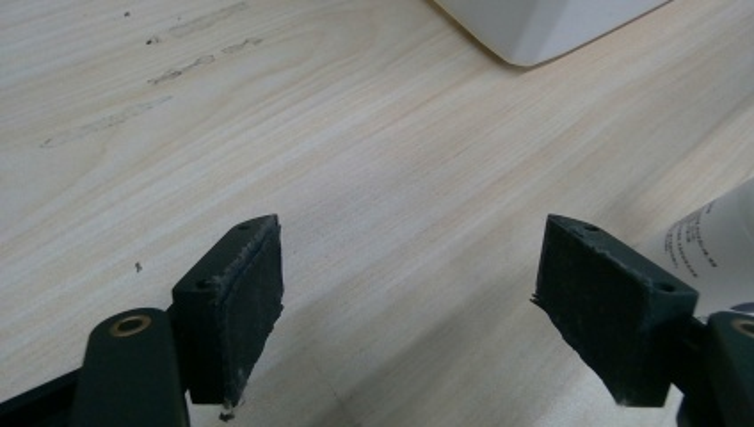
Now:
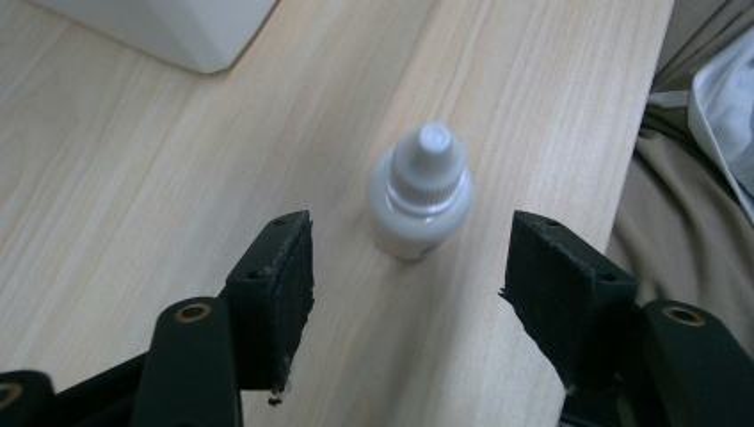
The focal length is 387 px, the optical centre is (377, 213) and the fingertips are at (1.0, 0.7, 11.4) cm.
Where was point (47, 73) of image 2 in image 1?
[365, 4]
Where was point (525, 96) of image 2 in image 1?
out of view
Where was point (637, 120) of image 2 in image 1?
out of view
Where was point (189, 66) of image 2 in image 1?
[496, 49]
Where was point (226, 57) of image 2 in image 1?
[540, 55]
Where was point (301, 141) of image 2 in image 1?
[572, 156]
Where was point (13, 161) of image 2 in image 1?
[305, 46]
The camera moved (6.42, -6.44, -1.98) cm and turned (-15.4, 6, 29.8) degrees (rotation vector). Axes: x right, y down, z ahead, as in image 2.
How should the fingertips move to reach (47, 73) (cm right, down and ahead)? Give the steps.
Match in image 1: (365, 4)
Lens distortion: small
With the camera's turn undone = (365, 4) rotated by (15.4, -6, -29.8) degrees = (161, -104)
Shift in y = -104 - 73 = -177 px
Pixels from centre = -104 - 213 = -317 px
Depth = (focal length × move down - pixels from centre × move ahead) / shift = (387 × (-6.44) - (-317) × (-1.98)) / (-177) = (-2492.28 - 627.66) / (-177) = -3119.94 / (-177) = 17.6 cm
Right of the camera ≈ -15.2 cm
Down from the camera ≈ -6.4 cm
From the fingertips = (right, down, depth) - fingertips = (-15.2, -6.4, 17.6) - (1.0, 0.7, 11.4) = (-16.2, -7.1, 6.2) cm
Between the fingers? no
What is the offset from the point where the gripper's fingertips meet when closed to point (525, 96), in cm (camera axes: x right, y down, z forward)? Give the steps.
Match in image 1: out of view, so can't triangulate
Depth by eye ≈ 17.1 cm
Right of the camera = (x - centre x) × depth / focal length = (525 - 377) × 17.1 / 387 = 6.5 cm
Down from the camera = (y - centre y) × depth / focal length = (96 - 213) × 17.1 / 387 = -5.2 cm
From the fingertips = (right, down, depth) - fingertips = (6.5, -5.2, 17.1) - (1.0, 0.7, 11.4) = (5.5, -5.9, 5.7) cm
Between the fingers? no
